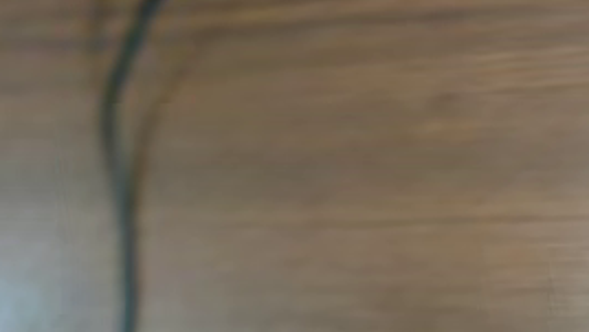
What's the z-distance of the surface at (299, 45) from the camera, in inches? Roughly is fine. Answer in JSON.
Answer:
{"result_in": 10}
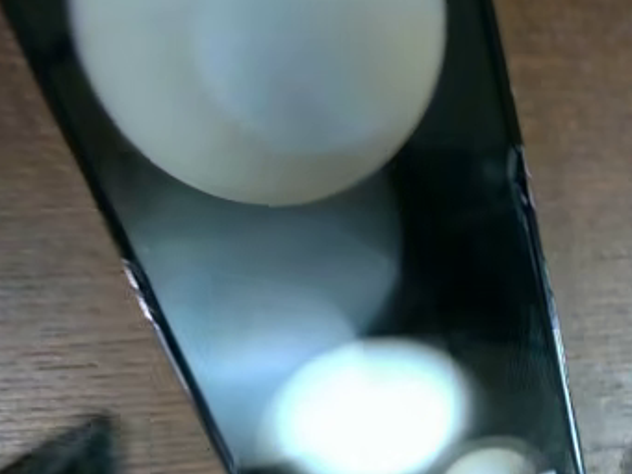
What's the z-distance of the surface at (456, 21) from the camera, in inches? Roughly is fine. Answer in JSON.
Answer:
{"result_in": 4}
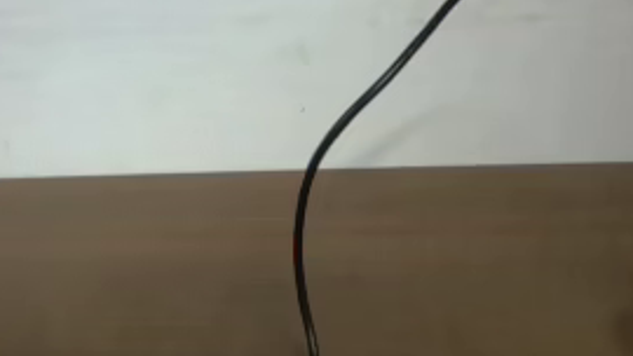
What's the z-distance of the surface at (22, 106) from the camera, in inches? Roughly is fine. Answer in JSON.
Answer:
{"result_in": 25}
